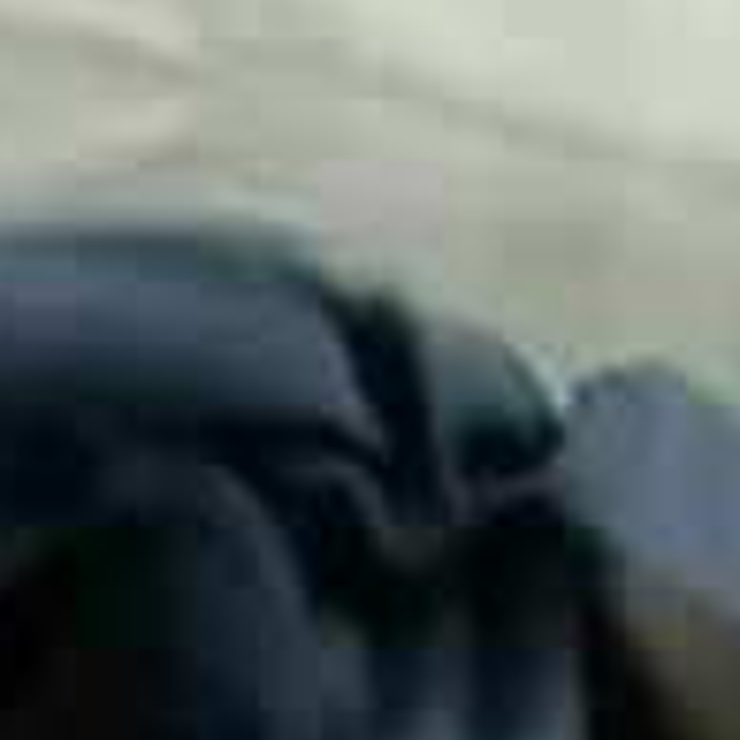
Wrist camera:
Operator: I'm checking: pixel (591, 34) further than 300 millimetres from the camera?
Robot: yes
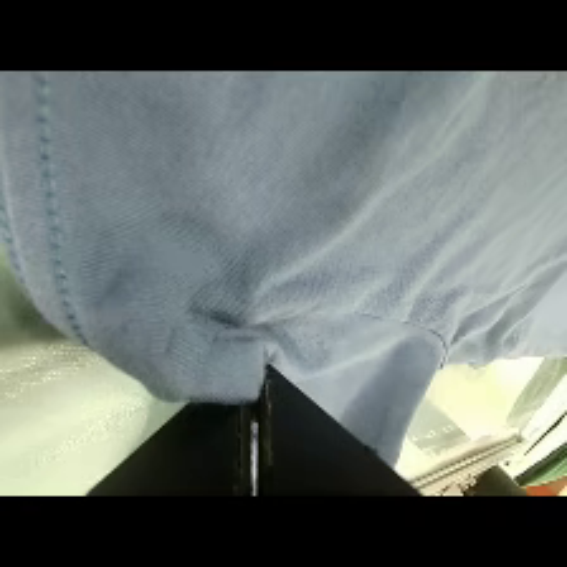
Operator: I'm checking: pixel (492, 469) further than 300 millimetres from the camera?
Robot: yes
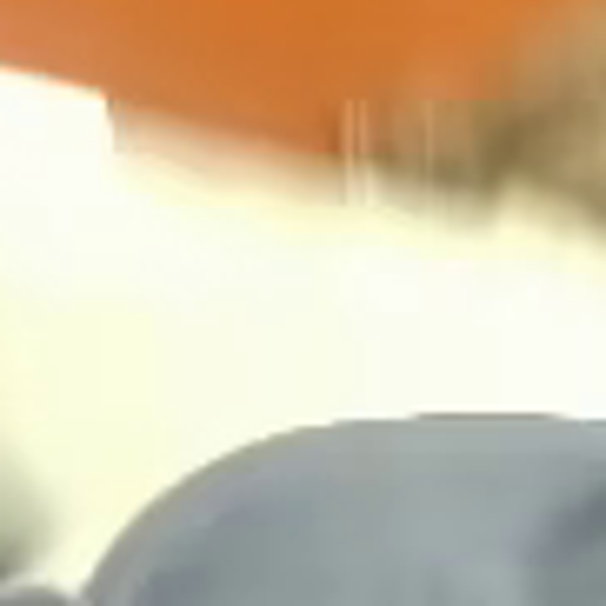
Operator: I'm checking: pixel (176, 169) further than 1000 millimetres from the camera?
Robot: no
